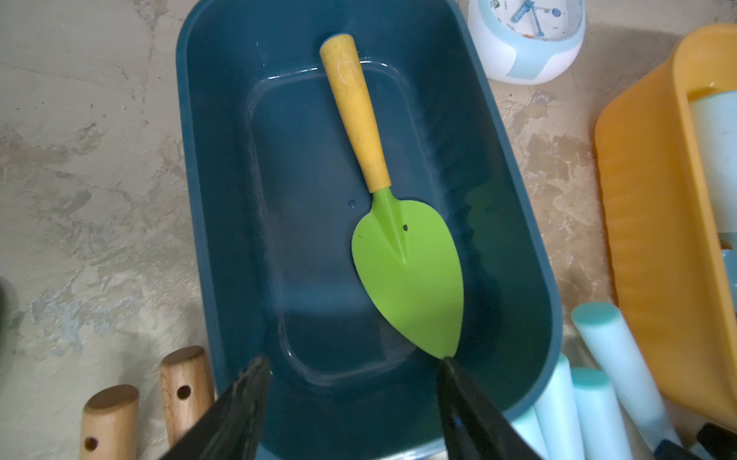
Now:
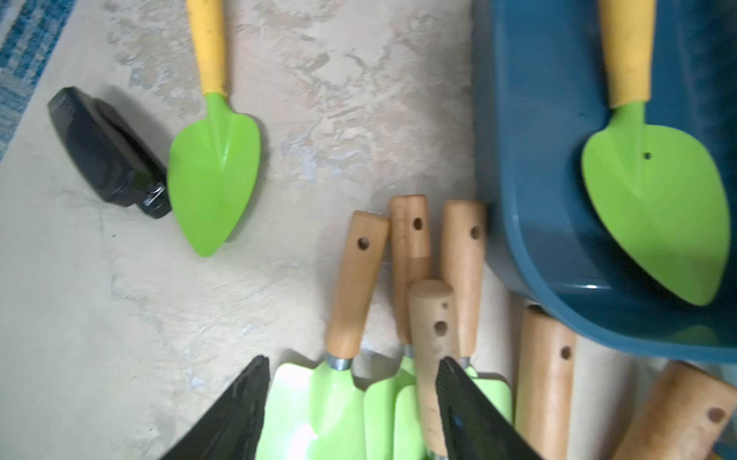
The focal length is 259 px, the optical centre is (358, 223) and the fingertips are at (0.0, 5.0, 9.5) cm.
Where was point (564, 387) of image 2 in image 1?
out of view
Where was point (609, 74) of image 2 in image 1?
[361, 166]
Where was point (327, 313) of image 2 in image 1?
out of view
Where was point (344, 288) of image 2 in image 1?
out of view
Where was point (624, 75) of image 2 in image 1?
[366, 169]
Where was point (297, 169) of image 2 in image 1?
[55, 332]
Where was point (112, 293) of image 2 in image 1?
out of view
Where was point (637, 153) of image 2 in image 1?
[396, 228]
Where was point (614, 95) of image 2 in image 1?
[368, 183]
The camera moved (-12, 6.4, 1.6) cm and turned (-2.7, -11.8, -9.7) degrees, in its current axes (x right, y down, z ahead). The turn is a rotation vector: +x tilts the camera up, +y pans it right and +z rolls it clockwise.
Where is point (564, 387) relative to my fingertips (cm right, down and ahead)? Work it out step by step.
In image 1: out of view, so can't triangulate
Depth by eye ~ 13.1 cm
Right of the camera ~ 10.5 cm
Down from the camera ~ 7.8 cm
From the fingertips = (right, down, depth) - fingertips = (10.5, 7.8, 13.1) - (0.0, 5.0, 9.5) = (10.5, 2.8, 3.6) cm
Would the fingertips close on that exact spot? no
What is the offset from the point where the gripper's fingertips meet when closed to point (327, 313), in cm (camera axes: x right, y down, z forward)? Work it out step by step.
In image 1: out of view, so can't triangulate
Depth by eye ~ 17.1 cm
Right of the camera ~ -2.1 cm
Down from the camera ~ 5.6 cm
From the fingertips = (right, down, depth) - fingertips = (-2.1, 5.6, 17.1) - (0.0, 5.0, 9.5) = (-2.1, 0.6, 7.6) cm
Would the fingertips close on that exact spot? no
